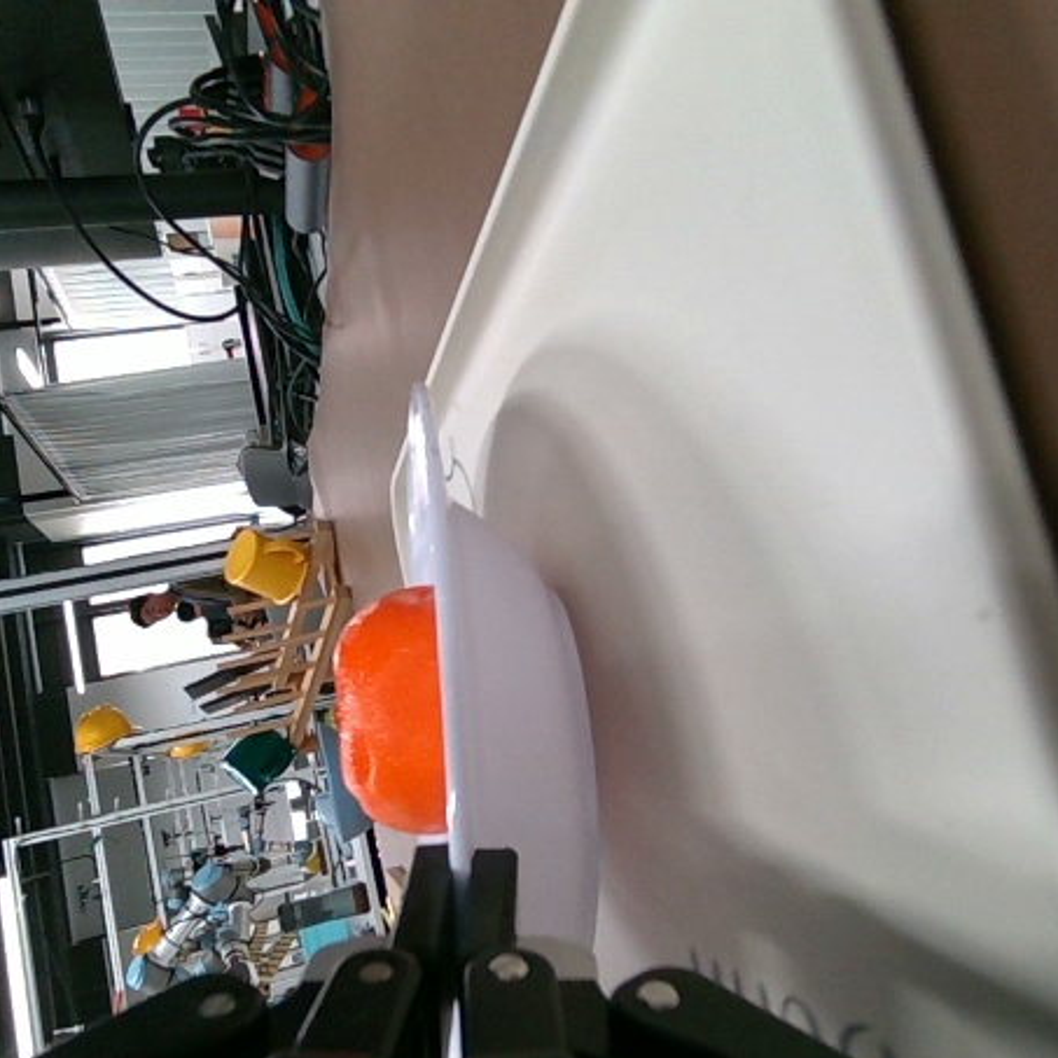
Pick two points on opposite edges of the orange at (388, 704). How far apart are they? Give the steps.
Physical size ≈ 6.6 cm
Edges: (382, 595), (395, 831)
Size in the image = √((395 − 382)² + (831 − 595)²) = 236 px
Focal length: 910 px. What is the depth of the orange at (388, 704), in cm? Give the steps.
Distance from the camera = focal length × physical size ÷ size in the image = 910 × 6.6 ÷ 236 = 25.4 cm
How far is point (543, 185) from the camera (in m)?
0.202
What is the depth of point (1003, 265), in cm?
9.7
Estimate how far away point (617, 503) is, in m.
0.204
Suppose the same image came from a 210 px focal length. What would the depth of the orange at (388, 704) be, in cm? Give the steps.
Distance from the camera = focal length × physical size ÷ size in the image = 210 × 6.6 ÷ 236 = 5.9 cm
